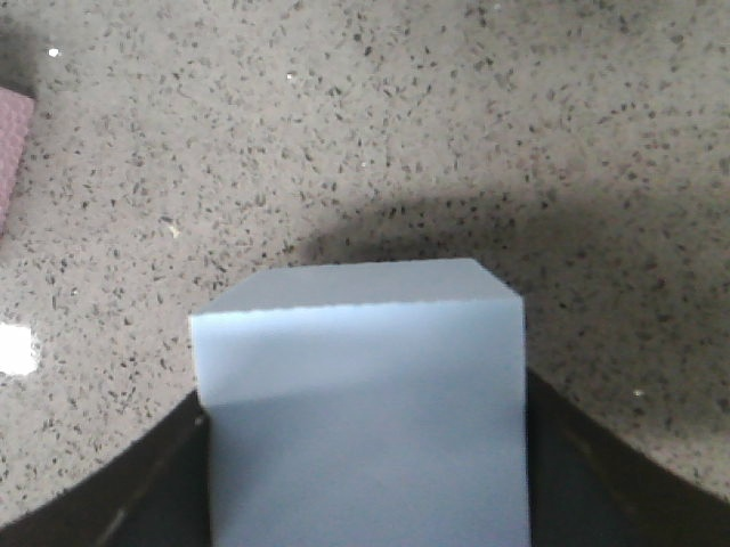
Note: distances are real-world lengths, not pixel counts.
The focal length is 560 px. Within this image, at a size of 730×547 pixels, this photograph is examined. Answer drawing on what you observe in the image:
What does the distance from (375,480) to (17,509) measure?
0.166m

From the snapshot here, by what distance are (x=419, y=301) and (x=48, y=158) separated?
0.150 metres

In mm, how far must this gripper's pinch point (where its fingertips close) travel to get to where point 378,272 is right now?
36

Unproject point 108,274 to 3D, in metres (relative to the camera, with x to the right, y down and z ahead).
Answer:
(-0.084, 0.005, 0.188)

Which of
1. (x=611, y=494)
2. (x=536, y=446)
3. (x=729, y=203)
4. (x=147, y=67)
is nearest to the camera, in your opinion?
(x=611, y=494)

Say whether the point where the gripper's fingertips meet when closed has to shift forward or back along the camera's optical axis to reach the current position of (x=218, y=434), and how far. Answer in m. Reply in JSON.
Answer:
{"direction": "back", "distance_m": 0.019}

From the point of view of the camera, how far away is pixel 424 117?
16.6cm

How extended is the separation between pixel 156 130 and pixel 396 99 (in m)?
0.078

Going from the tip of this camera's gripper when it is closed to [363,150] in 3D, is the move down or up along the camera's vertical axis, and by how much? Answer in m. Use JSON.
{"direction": "up", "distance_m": 0.065}

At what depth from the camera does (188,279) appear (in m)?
0.183

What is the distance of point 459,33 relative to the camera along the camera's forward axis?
0.163 m

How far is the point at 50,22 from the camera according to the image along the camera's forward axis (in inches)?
7.31

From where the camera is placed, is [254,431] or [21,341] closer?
[254,431]

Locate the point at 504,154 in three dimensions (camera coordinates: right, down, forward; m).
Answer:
(0.041, -0.031, 0.162)

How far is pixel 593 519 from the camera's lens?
0.074 metres

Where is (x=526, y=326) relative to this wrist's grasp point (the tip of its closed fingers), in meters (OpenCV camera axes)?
(0.045, -0.013, 0.048)

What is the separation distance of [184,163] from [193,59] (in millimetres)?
32

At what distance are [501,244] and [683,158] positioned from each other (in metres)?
0.053

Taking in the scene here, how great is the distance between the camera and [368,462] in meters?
0.103

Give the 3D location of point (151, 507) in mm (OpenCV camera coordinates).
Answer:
(-27, 32, 73)

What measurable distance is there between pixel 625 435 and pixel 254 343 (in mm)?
117

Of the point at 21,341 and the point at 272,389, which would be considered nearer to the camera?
the point at 272,389

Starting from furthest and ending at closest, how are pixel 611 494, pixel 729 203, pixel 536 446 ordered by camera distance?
pixel 729 203 > pixel 536 446 > pixel 611 494

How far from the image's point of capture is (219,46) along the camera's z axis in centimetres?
17.6

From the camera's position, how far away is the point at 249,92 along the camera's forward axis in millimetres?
175

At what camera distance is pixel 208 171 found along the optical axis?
0.179 m

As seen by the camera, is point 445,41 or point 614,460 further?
point 445,41
